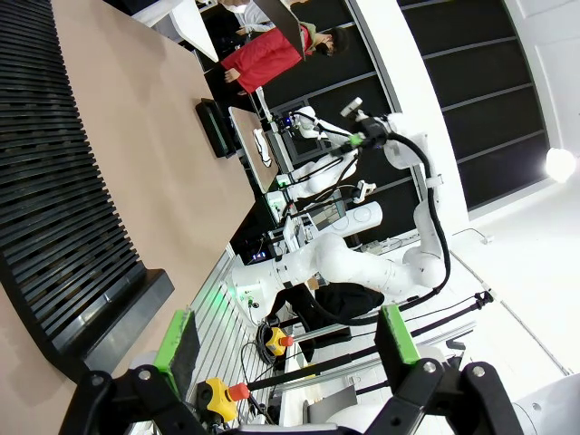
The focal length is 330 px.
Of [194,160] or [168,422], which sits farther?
[194,160]

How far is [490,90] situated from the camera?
441.4 centimetres

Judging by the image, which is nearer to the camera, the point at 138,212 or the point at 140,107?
the point at 138,212

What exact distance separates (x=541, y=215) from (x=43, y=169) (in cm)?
566.9

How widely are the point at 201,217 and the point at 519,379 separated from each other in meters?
2.969

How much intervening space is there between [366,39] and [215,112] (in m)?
4.433

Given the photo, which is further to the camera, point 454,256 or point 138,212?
point 454,256

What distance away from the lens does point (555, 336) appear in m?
2.219

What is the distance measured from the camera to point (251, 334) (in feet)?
3.430

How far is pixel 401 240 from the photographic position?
5338 millimetres

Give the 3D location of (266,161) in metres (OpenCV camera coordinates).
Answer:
(-0.183, -0.483, 2.582)

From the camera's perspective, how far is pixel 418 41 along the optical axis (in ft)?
13.990

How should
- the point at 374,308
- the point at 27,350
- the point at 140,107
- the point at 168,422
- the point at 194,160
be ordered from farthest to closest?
the point at 374,308
the point at 194,160
the point at 140,107
the point at 27,350
the point at 168,422

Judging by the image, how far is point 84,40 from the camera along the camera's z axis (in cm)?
38.4

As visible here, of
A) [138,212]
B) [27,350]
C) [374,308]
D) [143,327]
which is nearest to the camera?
[27,350]

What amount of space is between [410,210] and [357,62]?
2.556 m

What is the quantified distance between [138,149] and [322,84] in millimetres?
4770

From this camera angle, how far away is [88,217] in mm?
292

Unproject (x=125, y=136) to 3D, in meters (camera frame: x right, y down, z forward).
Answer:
(-0.255, -0.134, 0.455)

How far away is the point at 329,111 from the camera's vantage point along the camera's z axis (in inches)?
191.65

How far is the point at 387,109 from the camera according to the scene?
4.795 metres

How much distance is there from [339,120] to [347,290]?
3198mm

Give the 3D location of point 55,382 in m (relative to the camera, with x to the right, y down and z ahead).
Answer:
(-0.193, 0.132, 0.198)
